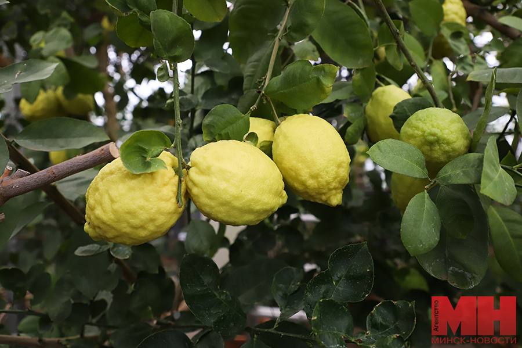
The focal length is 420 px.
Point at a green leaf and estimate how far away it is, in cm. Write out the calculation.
Pixel: (60, 135)
Edges: (14, 138), (104, 132)
Size in the image = √((104 - 14)² + (138 - 132)²) = 90 px
True size ≈ 11.3 cm
Depth = focal length · true size / size in the image = 420 · 11.3 / 90 = 52.7 cm
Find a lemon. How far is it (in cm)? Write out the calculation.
Pixel: (133, 203)
Edges: (85, 223), (184, 185)
Size in the image = √((184 - 85)² + (223 - 185)²) = 106 px
True size ≈ 9.4 cm
Depth = focal length · true size / size in the image = 420 · 9.4 / 106 = 37.2 cm
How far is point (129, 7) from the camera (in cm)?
37.8
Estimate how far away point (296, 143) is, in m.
0.406
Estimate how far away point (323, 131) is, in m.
0.410
